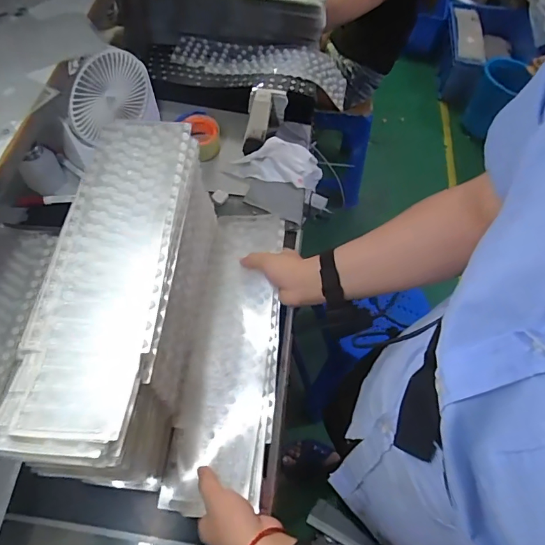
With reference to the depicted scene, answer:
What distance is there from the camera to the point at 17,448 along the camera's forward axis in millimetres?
357

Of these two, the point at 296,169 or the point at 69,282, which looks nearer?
the point at 69,282

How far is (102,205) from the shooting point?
507mm

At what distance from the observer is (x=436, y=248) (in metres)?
0.522

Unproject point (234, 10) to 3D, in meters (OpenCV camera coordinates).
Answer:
(-0.090, -0.618, 0.990)

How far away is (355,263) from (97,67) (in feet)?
1.778

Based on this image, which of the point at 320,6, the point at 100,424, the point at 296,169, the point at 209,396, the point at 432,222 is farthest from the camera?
the point at 320,6

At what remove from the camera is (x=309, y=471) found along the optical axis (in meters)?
1.344

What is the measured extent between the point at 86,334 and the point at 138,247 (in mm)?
114

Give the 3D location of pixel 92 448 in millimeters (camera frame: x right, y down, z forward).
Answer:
(-151, 148, 361)

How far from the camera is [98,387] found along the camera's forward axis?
393mm

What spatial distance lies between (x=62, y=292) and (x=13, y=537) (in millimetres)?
335

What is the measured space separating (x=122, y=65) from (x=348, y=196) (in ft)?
4.506

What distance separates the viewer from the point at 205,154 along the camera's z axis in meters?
0.876

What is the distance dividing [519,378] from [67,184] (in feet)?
2.711

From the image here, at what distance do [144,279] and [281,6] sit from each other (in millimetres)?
828

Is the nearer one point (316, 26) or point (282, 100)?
point (282, 100)

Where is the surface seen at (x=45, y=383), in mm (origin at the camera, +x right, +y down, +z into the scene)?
(-208, 101, 389)

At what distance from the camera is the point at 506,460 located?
0.280 m

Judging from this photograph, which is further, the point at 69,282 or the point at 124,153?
the point at 124,153

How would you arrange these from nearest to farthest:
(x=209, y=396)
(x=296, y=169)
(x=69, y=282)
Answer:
1. (x=69, y=282)
2. (x=209, y=396)
3. (x=296, y=169)

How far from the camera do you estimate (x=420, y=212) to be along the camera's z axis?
21.31 inches

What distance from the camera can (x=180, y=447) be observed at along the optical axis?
554 mm
